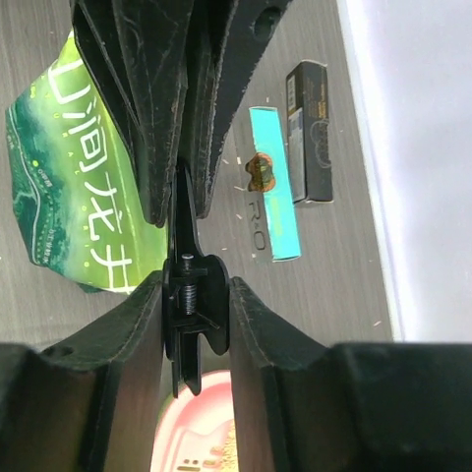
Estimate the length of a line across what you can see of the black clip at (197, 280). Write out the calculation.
Real size ≈ 2.2 cm
Edges: (163, 280), (227, 280)
Apparent size = 227 - 163 = 64 px
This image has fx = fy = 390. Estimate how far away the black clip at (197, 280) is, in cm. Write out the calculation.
Depth = focal length * real size / apparent size = 390 * 2.2 / 64 = 13.4 cm
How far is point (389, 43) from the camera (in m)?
0.568
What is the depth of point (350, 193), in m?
0.572
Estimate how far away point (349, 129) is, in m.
0.583
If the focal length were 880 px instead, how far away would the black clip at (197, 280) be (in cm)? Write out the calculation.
Depth = focal length * real size / apparent size = 880 * 2.2 / 64 = 30.3 cm
